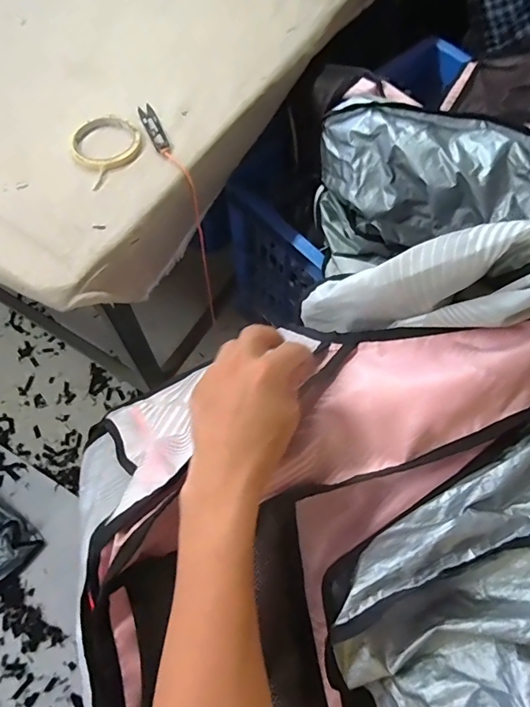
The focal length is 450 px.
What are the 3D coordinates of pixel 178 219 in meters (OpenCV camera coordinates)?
(-0.117, -0.181, 0.614)

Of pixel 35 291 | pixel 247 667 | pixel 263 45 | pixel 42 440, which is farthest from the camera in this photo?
pixel 42 440

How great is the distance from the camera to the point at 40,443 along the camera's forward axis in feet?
3.82

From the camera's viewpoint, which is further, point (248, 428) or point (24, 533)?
point (24, 533)

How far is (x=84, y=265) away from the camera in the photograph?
51.9cm

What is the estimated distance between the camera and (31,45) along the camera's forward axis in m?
0.69

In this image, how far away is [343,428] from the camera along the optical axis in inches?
16.13

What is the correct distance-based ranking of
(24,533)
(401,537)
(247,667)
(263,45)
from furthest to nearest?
(24,533) > (263,45) > (401,537) > (247,667)

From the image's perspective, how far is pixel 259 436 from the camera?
33.1 centimetres

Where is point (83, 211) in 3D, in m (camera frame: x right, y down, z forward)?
(-0.221, -0.174, 0.554)

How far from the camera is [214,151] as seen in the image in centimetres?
61.3

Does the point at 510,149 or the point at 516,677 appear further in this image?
the point at 510,149

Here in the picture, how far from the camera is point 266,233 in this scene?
84.9 centimetres

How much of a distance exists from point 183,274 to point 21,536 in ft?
2.54

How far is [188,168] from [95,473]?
40.0 cm

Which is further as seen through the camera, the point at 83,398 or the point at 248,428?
the point at 83,398

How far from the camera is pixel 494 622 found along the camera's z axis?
1.050 feet

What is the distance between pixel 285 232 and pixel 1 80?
1.550ft

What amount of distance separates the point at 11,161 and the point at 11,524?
0.80 metres

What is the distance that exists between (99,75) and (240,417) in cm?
60.6

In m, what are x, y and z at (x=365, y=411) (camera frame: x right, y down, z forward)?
(0.090, 0.052, 0.407)

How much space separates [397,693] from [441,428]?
0.20m

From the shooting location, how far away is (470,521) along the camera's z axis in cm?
35.2
